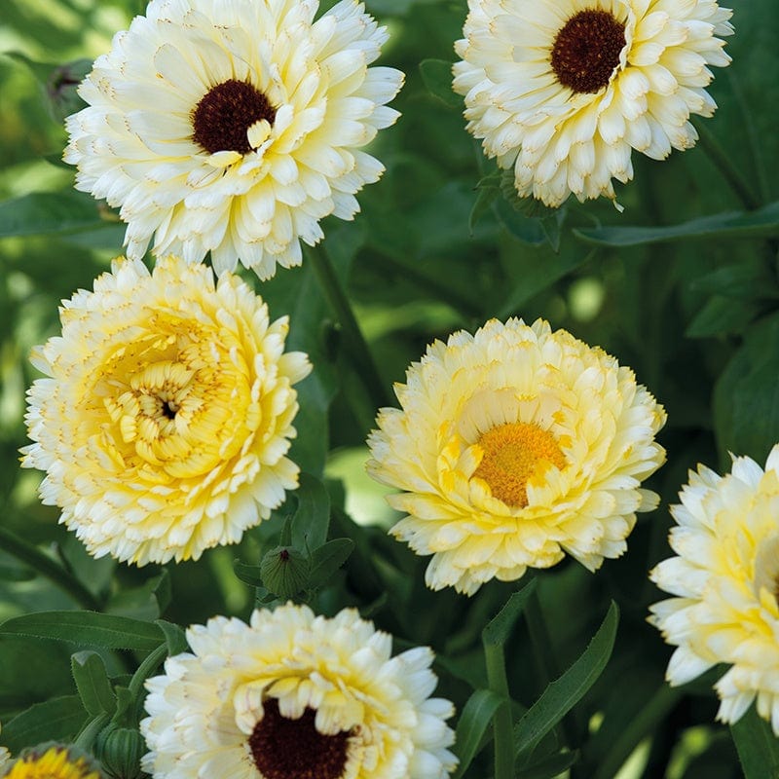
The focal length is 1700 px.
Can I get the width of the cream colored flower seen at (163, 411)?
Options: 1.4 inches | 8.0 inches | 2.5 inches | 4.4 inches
2.5 inches
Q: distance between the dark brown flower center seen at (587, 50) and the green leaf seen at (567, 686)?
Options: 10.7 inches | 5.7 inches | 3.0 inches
5.7 inches
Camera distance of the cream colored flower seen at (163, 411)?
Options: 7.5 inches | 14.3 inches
14.3 inches
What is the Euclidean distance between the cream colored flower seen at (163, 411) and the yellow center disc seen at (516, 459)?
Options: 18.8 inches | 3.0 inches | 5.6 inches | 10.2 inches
3.0 inches
